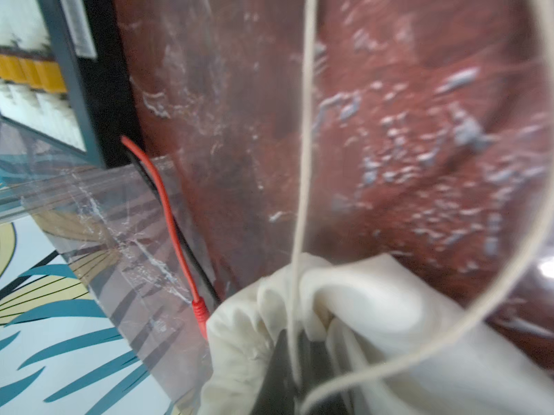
**The point at <109, 103>: more than 5 centimeters from the lens or not?**
yes

**Guess how far the point at <272, 62> is from the lens.**
6.8 centimeters

**Between the point at <65, 101> and the point at <326, 88>, which is further from where the shot was taken?**
the point at <65, 101>

**depth of the point at <283, 396>**
6.2 centimeters

**Can you tell how far the point at <438, 250> is from the camera?**
6.1 centimeters

**Camera distance of the point at <309, 179>?**
7.4 centimeters

**Distance, the point at <326, 88> to the point at <283, 396>?**
7.8 centimeters

**Could you tell me how far apart the point at <109, 103> and the point at <438, 250> really are?**
13.4 centimeters

